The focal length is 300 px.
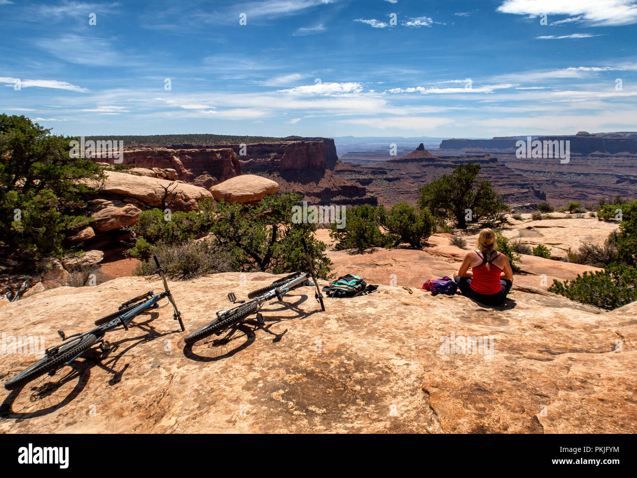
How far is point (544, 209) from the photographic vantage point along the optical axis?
2895 cm

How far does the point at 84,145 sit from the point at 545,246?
27.0m

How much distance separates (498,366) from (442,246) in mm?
13431

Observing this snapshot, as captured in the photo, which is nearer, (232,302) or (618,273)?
(232,302)

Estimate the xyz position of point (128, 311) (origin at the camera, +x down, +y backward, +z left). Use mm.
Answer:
(1139, -4663, 2980)

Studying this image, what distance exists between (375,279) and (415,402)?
296 inches

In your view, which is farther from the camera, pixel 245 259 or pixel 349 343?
pixel 245 259

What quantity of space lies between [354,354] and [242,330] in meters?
1.84

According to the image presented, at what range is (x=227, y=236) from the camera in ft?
34.1

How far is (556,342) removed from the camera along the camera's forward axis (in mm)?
3971

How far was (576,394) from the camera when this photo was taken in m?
2.80

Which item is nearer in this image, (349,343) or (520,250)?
(349,343)

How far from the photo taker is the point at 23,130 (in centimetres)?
1108

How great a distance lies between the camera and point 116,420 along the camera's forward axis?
121 inches

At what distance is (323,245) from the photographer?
34.5 feet

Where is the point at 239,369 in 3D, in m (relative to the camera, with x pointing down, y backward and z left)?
(1.61, -3.68, 0.98)

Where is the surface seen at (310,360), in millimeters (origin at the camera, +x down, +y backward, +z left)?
(1551, -3792, 102)

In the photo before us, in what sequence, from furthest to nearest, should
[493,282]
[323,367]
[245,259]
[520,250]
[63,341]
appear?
[520,250]
[245,259]
[493,282]
[63,341]
[323,367]

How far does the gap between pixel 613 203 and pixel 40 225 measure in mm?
40411

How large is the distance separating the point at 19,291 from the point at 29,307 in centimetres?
275

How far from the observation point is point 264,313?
531 centimetres

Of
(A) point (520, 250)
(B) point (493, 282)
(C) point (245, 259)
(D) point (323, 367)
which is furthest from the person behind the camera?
(A) point (520, 250)
